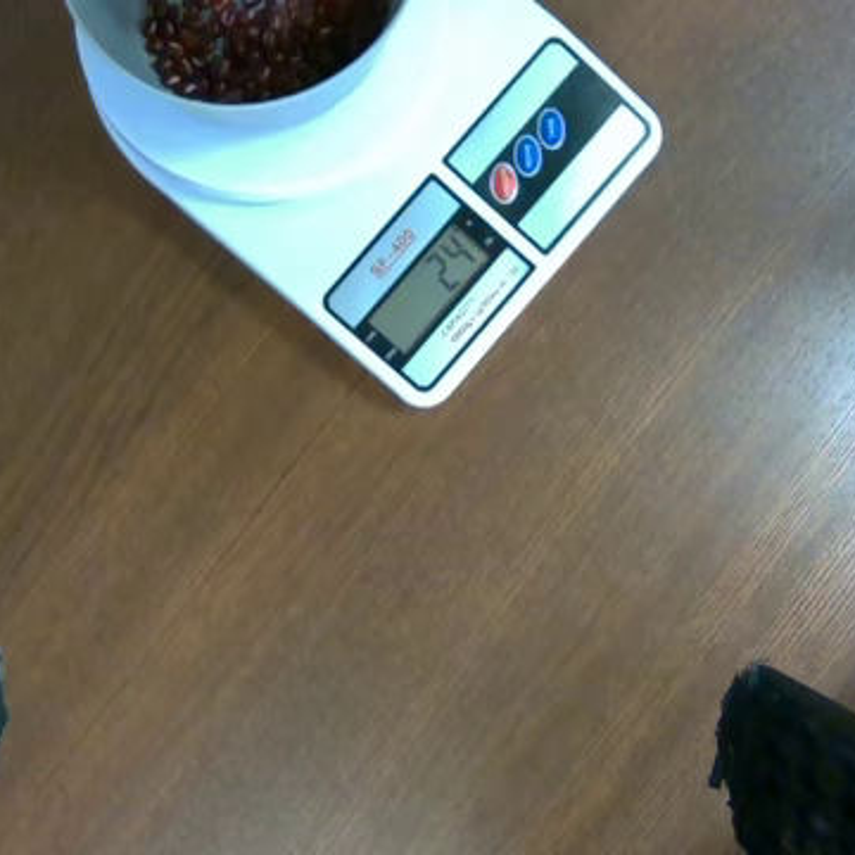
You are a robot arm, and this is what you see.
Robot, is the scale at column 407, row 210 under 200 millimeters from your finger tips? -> No.
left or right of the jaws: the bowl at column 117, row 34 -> Left.
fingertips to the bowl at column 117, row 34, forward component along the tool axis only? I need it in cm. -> About 22.4 centimeters.
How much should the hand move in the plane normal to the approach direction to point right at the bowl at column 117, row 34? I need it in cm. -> Left 8.8 centimeters, up 7.8 centimeters.
